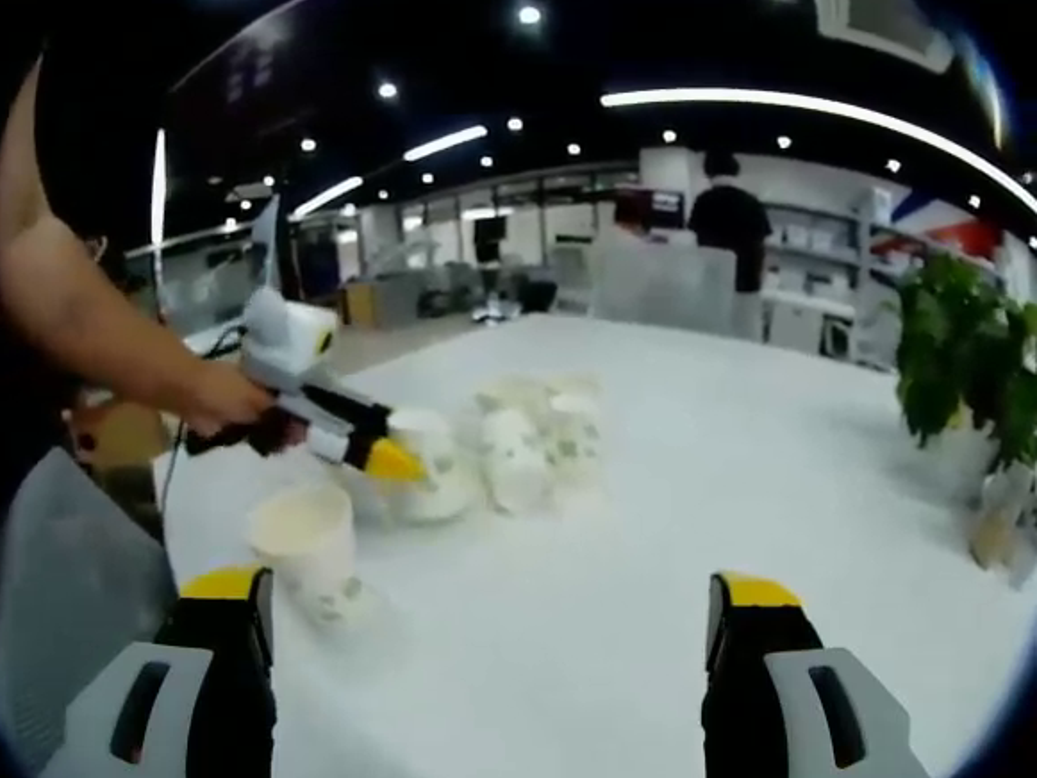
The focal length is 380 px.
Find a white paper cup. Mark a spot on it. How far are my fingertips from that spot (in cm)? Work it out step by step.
Where the fingertips would meet: at (516, 562), depth ≈ 12.8 cm
White paper cup: at (514, 466), depth ≈ 32.4 cm
Ahead = object depth - fingertip depth = 32.4 - 12.8 = 19.6 cm
Right of the fingertips ≈ 1.5 cm
Down from the fingertips ≈ -0.5 cm
Straight-line distance = √(ahead² + right² + down²) = √(19.6² + 1.5² + (-0.5)²) = 19.7 cm
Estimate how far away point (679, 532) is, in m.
0.287
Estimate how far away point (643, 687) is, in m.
0.165
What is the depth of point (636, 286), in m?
1.070
